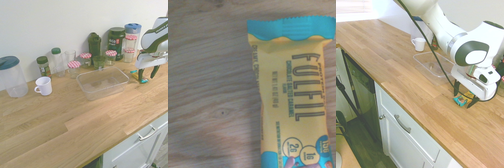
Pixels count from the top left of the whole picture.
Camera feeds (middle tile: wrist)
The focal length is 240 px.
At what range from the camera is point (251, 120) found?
0.552 ft

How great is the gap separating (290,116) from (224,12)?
90 millimetres

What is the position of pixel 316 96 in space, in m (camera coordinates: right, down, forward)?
(0.040, 0.008, 0.145)

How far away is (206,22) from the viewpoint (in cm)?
17.7

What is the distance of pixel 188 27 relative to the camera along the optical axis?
0.583ft

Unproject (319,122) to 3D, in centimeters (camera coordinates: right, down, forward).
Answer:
(4.1, 2.3, 14.5)

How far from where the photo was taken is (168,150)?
0.171 meters

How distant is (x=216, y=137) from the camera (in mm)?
169

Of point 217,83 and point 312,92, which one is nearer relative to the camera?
point 312,92

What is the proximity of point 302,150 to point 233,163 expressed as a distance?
5.2cm

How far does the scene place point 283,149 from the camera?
5.71 inches

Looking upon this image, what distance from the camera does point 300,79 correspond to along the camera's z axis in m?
0.146

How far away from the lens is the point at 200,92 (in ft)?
0.566

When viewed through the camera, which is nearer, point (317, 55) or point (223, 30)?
point (317, 55)

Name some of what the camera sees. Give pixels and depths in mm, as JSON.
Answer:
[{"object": "protein bar", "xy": [293, 104], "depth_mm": 146}]

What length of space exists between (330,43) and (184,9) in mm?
110

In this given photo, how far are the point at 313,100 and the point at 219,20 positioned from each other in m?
0.089

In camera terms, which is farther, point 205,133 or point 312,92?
point 205,133
